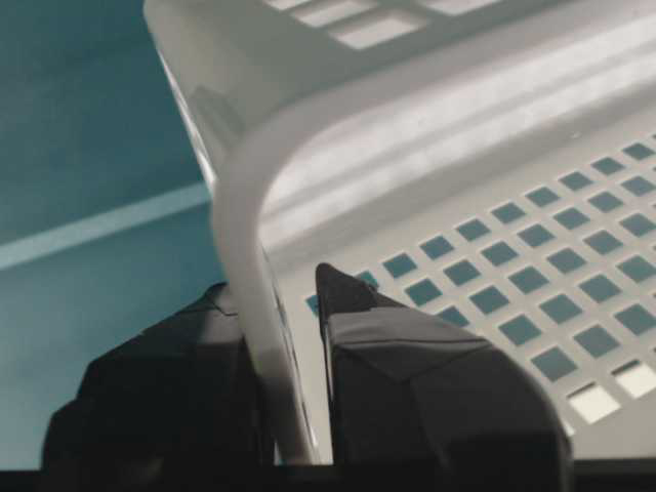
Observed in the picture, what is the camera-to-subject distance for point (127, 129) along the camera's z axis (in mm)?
366

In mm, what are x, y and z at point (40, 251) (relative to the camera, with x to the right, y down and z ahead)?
(-158, 6, 373)

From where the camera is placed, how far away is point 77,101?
0.352 meters

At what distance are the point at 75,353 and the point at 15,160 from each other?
123mm

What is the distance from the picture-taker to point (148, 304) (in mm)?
405

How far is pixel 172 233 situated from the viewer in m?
0.395

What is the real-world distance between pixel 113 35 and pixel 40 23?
3.6 cm

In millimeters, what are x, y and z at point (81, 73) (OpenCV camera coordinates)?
(-126, -90, 348)

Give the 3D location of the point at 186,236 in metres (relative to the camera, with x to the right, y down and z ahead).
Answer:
(-0.080, -0.003, 0.399)

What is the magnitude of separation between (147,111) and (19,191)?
82mm

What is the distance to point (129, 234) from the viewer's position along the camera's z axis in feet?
1.268

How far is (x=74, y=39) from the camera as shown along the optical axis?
0.342 m

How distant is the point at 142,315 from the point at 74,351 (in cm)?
4.6

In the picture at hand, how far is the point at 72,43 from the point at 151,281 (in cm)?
14.4

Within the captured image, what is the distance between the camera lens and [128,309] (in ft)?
1.317

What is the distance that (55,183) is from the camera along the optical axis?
362 mm

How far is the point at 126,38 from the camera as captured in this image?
350 millimetres

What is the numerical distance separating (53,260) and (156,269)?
0.193ft
